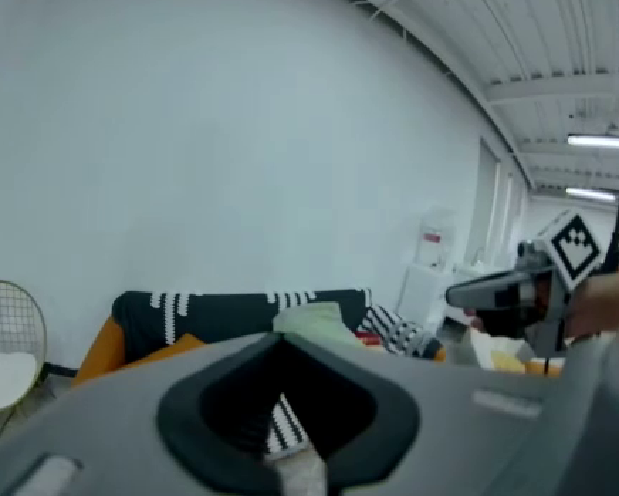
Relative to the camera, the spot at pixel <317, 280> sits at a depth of 150 cm.
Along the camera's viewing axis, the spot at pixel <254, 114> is 102 cm out.
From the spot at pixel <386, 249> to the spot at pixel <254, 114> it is 143 cm.
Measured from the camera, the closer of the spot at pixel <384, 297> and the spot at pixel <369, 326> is the spot at pixel <369, 326>.
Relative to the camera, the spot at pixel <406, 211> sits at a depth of 182 cm.
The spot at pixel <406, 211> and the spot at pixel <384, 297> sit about 79 cm from each other.
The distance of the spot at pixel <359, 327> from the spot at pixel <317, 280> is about 53 cm.
